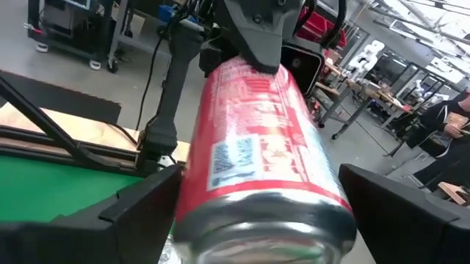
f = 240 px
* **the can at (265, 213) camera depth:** 2.8 inches.
